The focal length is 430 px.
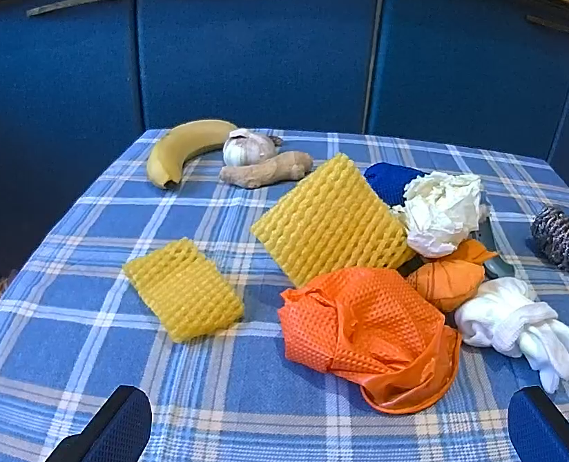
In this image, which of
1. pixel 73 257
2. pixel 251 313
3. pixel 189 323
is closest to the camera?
pixel 189 323

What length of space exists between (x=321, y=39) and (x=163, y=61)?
25.0 centimetres

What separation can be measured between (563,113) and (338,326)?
34.12 inches

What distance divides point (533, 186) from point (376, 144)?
0.198 metres

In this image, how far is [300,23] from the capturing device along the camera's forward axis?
61.4 centimetres

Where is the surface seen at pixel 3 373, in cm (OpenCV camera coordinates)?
(-18.5, 8.6, 22.1)

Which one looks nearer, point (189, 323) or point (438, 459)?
point (438, 459)

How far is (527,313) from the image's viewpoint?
22.0 cm

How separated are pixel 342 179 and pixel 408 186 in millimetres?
58

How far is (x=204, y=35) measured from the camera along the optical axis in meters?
0.600

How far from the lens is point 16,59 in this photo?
0.548 metres

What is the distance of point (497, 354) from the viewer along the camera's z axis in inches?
9.45

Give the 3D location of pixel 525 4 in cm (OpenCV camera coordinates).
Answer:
(43.2, -43.8, 62.2)

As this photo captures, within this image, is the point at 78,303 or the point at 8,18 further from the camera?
the point at 8,18

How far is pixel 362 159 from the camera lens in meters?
0.466

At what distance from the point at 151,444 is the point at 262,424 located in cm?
6.0

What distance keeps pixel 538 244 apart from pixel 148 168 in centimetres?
37.3

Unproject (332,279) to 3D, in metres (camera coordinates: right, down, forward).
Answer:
(0.027, 0.028, 0.242)

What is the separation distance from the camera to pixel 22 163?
0.644 m

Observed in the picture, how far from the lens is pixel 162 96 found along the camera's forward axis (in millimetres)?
643

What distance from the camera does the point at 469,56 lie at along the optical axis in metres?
0.677

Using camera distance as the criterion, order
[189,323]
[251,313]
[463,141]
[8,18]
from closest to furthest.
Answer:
[189,323], [251,313], [8,18], [463,141]
